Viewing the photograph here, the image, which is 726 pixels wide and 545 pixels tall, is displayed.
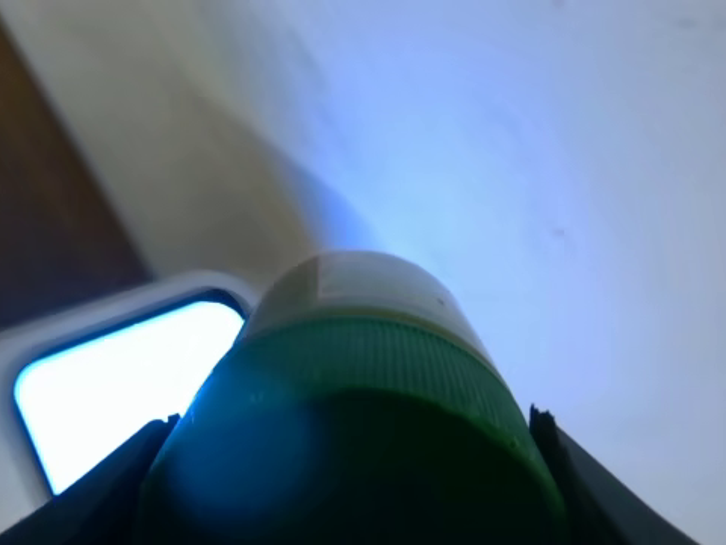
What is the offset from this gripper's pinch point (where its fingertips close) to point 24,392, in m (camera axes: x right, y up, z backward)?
(-0.101, -0.003, -0.052)

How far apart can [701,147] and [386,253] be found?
106 mm

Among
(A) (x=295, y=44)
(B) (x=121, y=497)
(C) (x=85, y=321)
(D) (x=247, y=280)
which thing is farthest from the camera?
(D) (x=247, y=280)

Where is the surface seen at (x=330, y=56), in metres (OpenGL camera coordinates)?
(-0.012, 0.080, -0.181)

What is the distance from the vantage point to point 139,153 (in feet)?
0.80

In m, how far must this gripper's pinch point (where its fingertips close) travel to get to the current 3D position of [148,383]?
0.10

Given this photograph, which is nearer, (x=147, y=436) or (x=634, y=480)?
(x=147, y=436)

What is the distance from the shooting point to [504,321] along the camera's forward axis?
191 mm

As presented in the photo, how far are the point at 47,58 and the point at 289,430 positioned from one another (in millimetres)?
274

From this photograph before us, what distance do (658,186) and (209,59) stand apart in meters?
0.18

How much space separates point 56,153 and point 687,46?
0.27 m

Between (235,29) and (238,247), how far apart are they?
0.10 meters

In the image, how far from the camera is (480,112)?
166mm

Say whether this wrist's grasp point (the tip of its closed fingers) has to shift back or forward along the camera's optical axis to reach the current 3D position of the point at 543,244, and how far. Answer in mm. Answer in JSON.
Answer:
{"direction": "forward", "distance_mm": 78}

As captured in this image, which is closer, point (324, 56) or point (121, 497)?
point (121, 497)

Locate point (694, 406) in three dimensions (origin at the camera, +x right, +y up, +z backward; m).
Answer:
(0.114, -0.046, -0.172)

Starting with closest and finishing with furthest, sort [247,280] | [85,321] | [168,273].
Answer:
[85,321] → [247,280] → [168,273]

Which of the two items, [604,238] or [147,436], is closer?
[147,436]

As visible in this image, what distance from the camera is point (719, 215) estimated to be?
0.15m

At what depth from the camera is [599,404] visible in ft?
0.61

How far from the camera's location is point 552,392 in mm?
193

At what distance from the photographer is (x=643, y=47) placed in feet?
0.46

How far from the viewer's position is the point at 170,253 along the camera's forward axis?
0.26 metres

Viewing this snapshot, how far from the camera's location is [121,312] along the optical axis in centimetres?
17.0

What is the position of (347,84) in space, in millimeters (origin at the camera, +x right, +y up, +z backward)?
(-6, 70, -182)

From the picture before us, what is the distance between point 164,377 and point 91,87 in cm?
16.2

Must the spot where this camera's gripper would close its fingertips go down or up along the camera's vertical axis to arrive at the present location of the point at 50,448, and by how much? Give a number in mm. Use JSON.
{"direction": "down", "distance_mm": 20}
